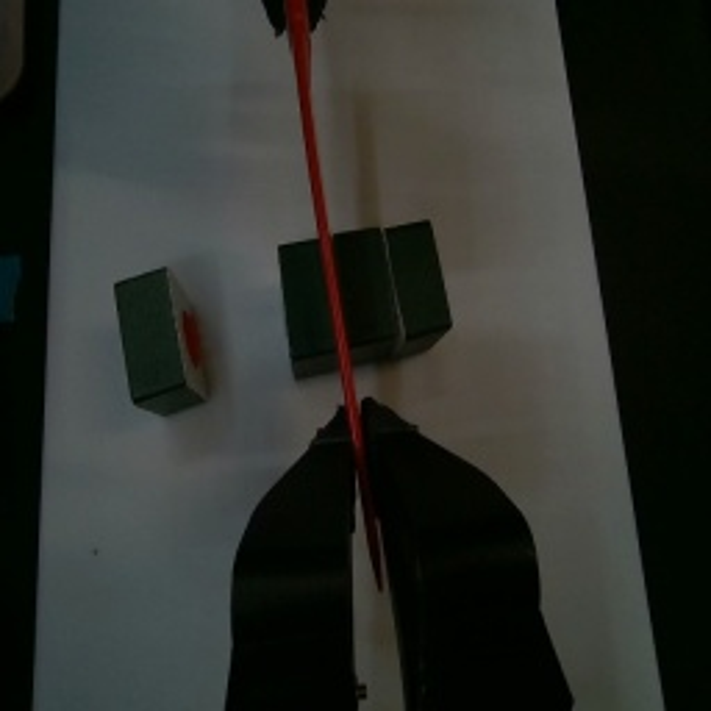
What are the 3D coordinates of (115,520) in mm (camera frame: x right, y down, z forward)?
(-99, 50, 174)

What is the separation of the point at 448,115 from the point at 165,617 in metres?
0.215

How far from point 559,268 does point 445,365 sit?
0.228 feet

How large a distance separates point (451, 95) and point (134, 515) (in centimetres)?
20.9

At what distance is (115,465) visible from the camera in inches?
6.97

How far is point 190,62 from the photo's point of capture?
0.671ft

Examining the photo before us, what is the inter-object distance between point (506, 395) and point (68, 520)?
19.2 centimetres

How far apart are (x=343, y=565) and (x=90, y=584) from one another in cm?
14.9

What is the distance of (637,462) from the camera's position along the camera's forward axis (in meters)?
0.194

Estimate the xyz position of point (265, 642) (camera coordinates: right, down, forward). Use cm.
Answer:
(-1.5, 3.5, 6.9)

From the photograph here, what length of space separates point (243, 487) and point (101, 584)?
6.2 centimetres

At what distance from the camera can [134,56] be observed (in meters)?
0.203

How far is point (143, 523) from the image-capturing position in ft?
0.571

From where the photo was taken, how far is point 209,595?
17.0cm

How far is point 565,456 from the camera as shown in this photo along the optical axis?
0.194 meters

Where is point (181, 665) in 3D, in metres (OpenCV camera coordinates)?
(-0.069, 0.090, 0.166)

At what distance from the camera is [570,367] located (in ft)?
0.658

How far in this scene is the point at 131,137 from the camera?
0.653ft
